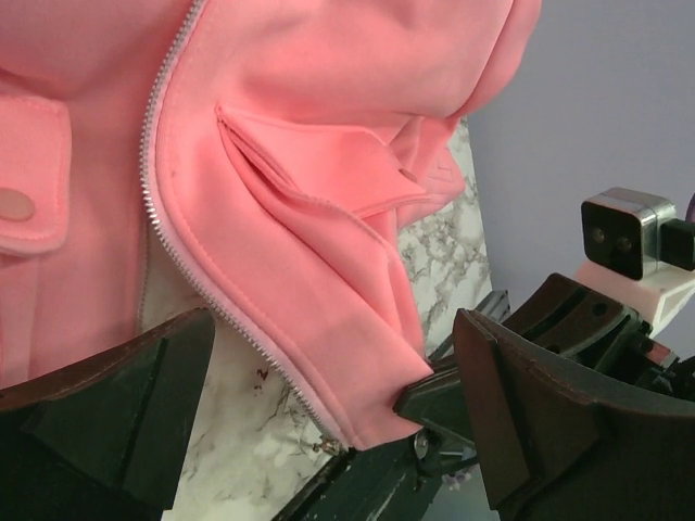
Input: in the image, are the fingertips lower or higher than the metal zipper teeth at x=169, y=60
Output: Lower.
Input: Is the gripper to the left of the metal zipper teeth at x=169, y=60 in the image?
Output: Nope.
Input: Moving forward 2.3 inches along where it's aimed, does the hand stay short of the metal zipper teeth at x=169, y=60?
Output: Yep.
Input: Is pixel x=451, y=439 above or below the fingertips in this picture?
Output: Below.
